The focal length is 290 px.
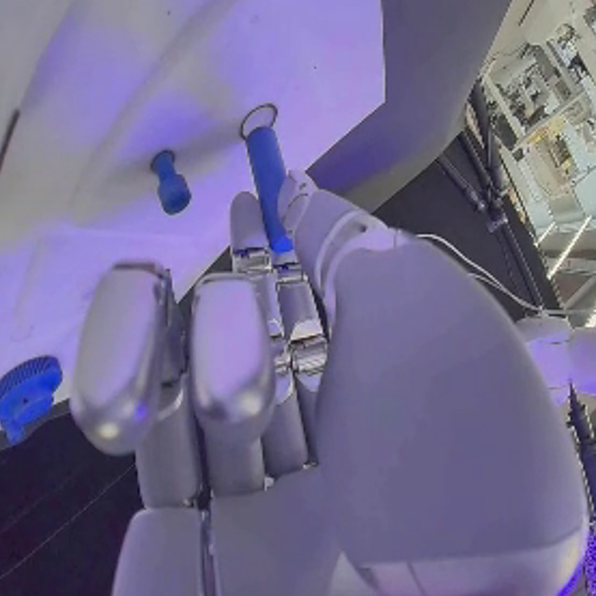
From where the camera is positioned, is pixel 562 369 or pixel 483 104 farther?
pixel 483 104

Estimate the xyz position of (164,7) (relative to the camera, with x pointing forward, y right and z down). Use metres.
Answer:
(0.070, -0.045, -0.070)

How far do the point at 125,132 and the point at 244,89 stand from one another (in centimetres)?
5.4

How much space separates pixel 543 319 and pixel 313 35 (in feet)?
1.480

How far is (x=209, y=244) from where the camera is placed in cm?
23.9

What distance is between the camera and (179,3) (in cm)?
7.2

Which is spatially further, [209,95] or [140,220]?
[140,220]

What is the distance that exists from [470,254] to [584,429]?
426mm

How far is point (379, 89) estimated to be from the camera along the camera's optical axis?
199 millimetres

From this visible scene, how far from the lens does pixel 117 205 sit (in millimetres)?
128

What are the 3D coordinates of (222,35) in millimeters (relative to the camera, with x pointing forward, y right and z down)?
(92, -32, -77)

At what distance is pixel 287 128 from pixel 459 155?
63.3cm

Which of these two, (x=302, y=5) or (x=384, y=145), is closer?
(x=302, y=5)

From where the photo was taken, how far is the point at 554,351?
1.021ft

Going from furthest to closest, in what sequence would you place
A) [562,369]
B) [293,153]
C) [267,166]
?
[562,369] > [293,153] > [267,166]

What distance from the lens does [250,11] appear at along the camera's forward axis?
0.295 feet

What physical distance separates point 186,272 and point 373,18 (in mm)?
212

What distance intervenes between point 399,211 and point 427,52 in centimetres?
46.6

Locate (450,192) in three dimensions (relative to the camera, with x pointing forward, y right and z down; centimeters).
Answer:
(60.5, 35.5, -20.3)

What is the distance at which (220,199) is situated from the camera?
0.189 meters

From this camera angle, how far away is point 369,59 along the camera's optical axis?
0.158m

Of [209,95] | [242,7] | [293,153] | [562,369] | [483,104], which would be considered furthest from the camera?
[483,104]

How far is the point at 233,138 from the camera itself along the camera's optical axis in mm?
146
